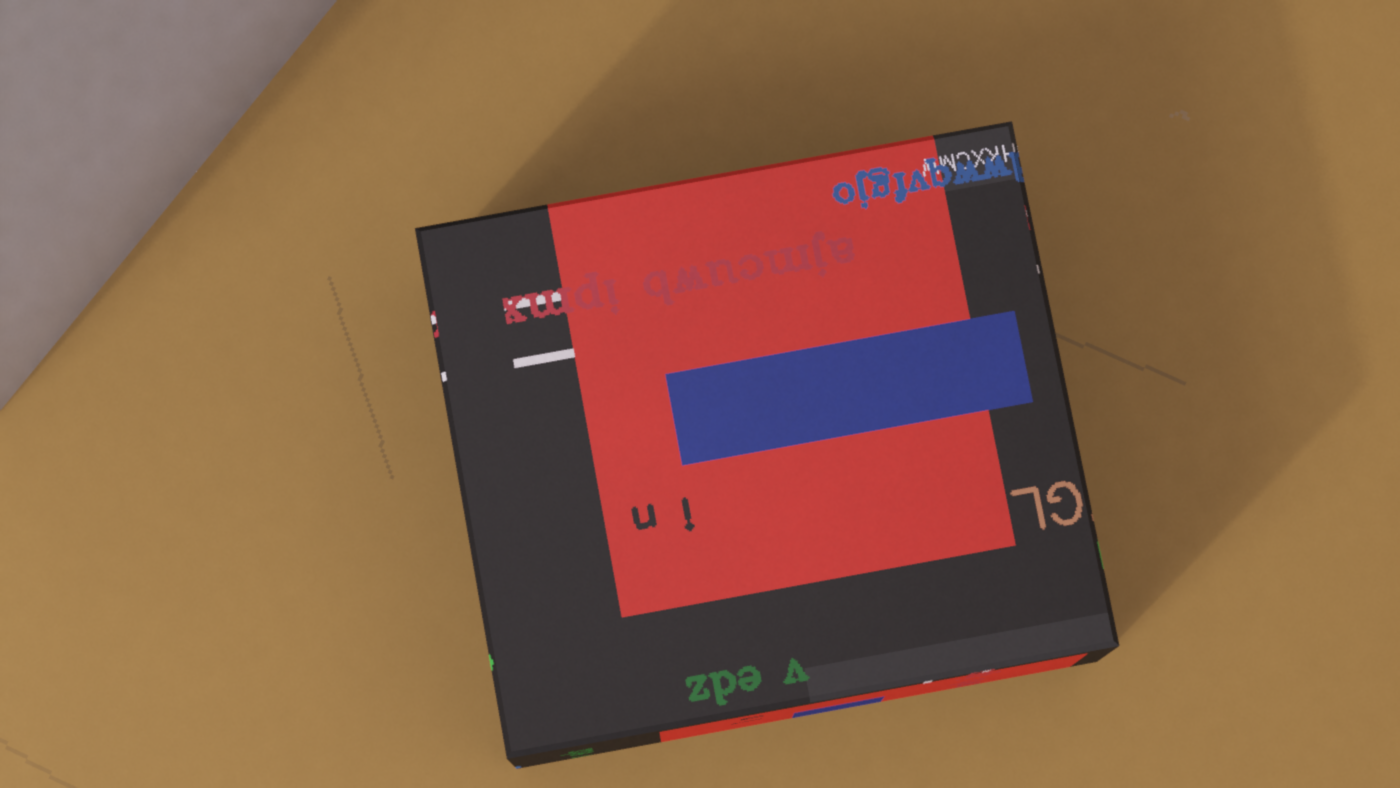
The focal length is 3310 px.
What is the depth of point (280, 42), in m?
0.48
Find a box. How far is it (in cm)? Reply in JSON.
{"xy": [764, 445], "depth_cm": 45.4}
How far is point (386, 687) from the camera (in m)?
0.48
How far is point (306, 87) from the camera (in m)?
0.49
